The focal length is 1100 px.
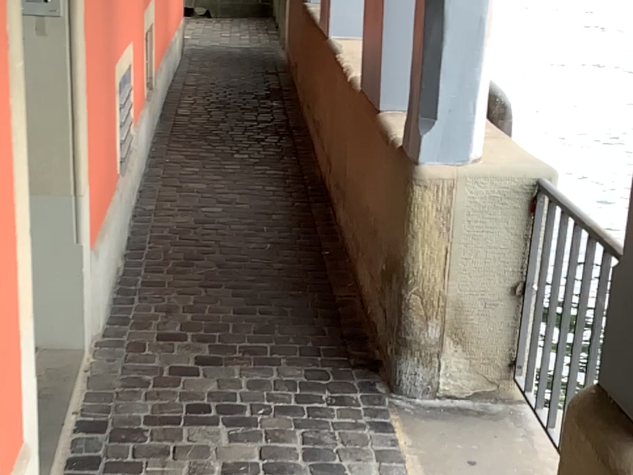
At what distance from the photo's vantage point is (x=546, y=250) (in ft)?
10.8

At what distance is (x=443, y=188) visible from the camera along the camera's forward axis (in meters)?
3.33

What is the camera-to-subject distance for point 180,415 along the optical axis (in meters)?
3.25

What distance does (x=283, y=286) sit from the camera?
4.44m

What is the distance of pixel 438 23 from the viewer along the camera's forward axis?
3.27 meters

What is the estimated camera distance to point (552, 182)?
340cm

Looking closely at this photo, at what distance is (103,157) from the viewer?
3942 millimetres

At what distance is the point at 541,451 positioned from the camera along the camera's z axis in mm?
3210

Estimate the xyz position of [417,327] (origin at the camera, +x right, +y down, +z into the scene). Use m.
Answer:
(0.32, 0.29, 3.48)

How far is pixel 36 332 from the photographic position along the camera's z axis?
2836 millimetres
